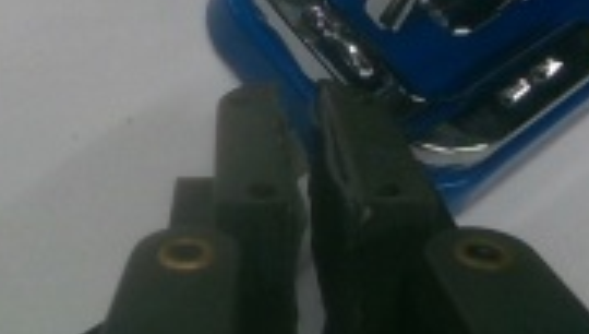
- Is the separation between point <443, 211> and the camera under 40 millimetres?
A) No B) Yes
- A) No
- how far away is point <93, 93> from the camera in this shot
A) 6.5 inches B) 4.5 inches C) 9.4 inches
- B) 4.5 inches
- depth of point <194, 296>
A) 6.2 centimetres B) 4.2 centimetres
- A) 6.2 centimetres
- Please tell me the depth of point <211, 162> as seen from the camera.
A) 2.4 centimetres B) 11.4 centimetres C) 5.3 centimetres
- B) 11.4 centimetres
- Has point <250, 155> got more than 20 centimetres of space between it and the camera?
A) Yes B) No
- B) No
